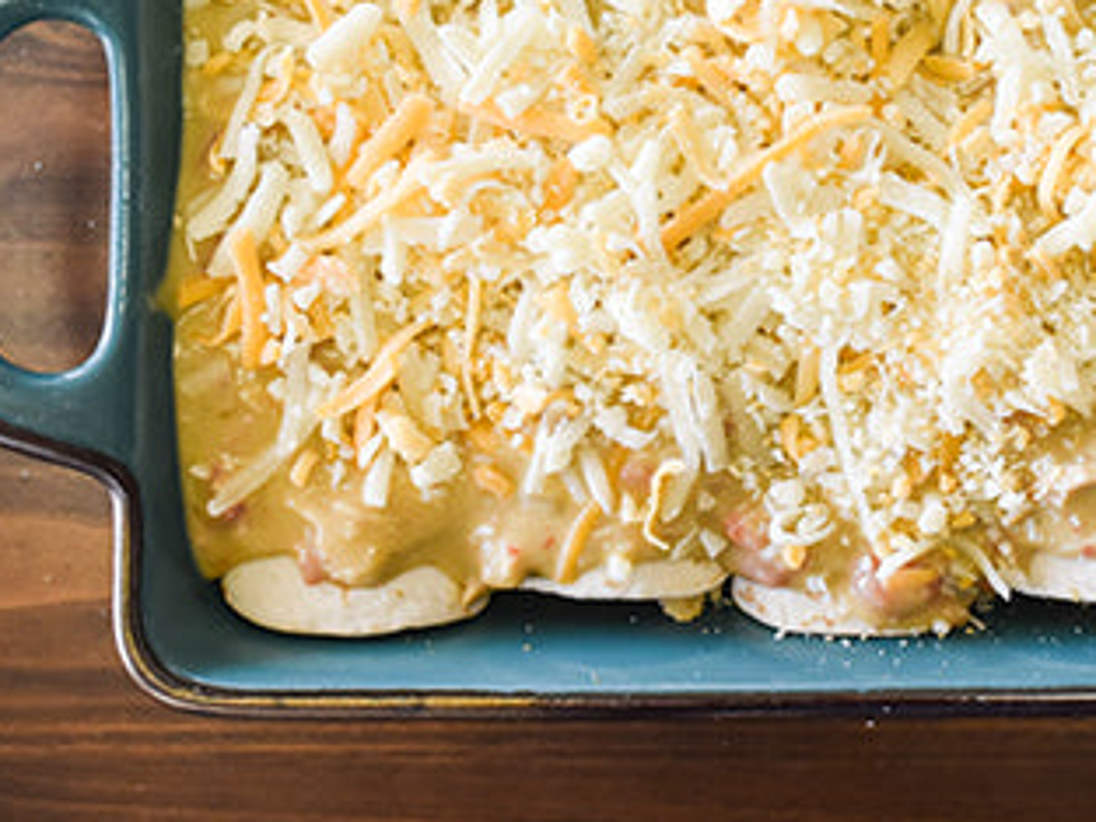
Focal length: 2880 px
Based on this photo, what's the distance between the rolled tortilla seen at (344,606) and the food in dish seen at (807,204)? ~12.0 centimeters
